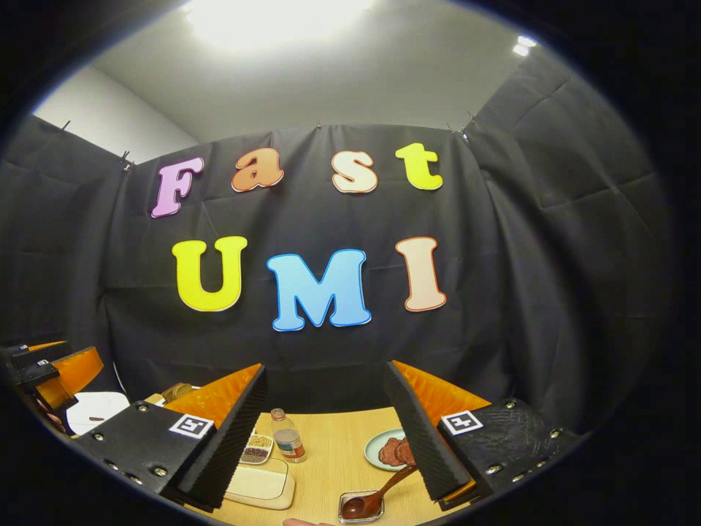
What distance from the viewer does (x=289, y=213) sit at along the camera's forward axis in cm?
83.9

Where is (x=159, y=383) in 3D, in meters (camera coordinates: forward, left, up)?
(0.597, 0.768, -0.569)

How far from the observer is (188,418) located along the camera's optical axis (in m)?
0.06

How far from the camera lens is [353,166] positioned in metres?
0.92

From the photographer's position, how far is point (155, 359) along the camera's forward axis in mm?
620

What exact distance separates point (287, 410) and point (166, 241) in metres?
0.90

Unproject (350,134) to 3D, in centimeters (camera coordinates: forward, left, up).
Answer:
(97.9, -1.5, 70.5)

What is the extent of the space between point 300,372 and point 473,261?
2.615 ft

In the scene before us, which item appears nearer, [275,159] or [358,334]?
[358,334]

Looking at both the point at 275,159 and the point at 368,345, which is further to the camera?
the point at 275,159

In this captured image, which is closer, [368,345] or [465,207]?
[368,345]

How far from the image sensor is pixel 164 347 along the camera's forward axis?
2.130 ft

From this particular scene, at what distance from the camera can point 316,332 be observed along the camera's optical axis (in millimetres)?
758

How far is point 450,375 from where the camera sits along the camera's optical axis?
2.434 ft

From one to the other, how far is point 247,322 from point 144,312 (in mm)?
463

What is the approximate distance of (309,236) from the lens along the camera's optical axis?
0.83m

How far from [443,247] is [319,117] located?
2.09m
